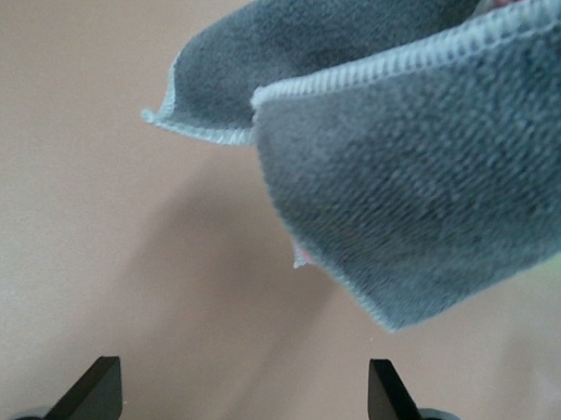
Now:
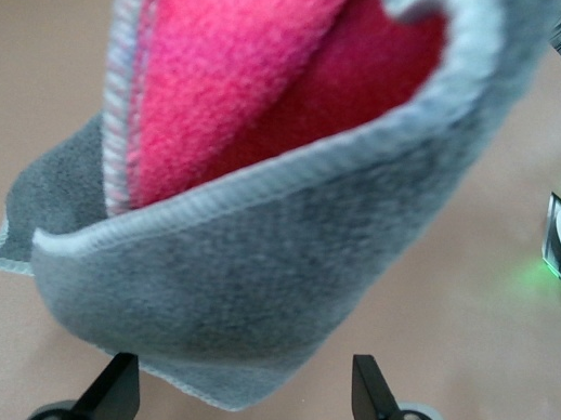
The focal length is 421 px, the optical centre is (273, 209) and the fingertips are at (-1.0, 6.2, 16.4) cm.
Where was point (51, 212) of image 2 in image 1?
[257, 68]
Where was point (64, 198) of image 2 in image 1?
[278, 51]
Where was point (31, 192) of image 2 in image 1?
[231, 46]
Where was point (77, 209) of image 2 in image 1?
[299, 62]
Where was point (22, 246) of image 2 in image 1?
[196, 115]
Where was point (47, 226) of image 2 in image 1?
[251, 83]
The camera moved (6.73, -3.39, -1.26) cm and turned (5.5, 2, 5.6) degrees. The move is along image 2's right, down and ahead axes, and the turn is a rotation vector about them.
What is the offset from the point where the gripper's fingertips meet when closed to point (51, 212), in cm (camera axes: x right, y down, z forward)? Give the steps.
Same point in image 1: (257, 68)
Lens distortion: small
Corrected for the turn = (257, 68) rotated by (-5.5, -2, -5.6) degrees = (231, 114)
Disparity in x = 231 - 51 = 180 px
Pixels from centre = 231 - 273 = -42 px
Depth = (focal length · move right - pixels from centre · move ahead) / disparity = (421 · 6.73 - (-42) · (-1.26)) / 180 = (2833.33 - 52.92) / 180 = 2780.41 / 180 = 15.4 cm
Right of the camera = (x - centre x) · depth / focal length = (51 - 273) · 15.4 / 421 = -8.1 cm
Down from the camera = (y - centre y) · depth / focal length = (212 - 209) · 15.4 / 421 = 0.1 cm
From the fingertips = (right, down, depth) - fingertips = (-8.1, 0.1, 15.4) - (-1.0, 6.2, 16.4) = (-7.1, -6.1, -1.0) cm
Would closing now pinch that exact spot? no
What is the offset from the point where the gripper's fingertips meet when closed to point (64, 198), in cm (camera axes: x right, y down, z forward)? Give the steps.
Same point in image 1: (278, 51)
Lens distortion: small
Corrected for the turn = (278, 51) rotated by (-5.5, -2, -5.6) degrees = (250, 96)
Disparity in x = 250 - 64 = 186 px
Pixels from centre = 250 - 273 = -23 px
Depth = (focal length · move right - pixels from centre · move ahead) / disparity = (421 · 6.73 - (-23) · (-1.26)) / 186 = (2833.33 - 28.98) / 186 = 2804.35 / 186 = 15.1 cm
Right of the camera = (x - centre x) · depth / focal length = (64 - 273) · 15.1 / 421 = -7.5 cm
Down from the camera = (y - centre y) · depth / focal length = (198 - 209) · 15.1 / 421 = -0.4 cm
From the fingertips = (right, down, depth) - fingertips = (-7.5, -0.4, 15.1) - (-1.0, 6.2, 16.4) = (-6.5, -6.6, -1.3) cm
Would closing now pinch that exact spot? no
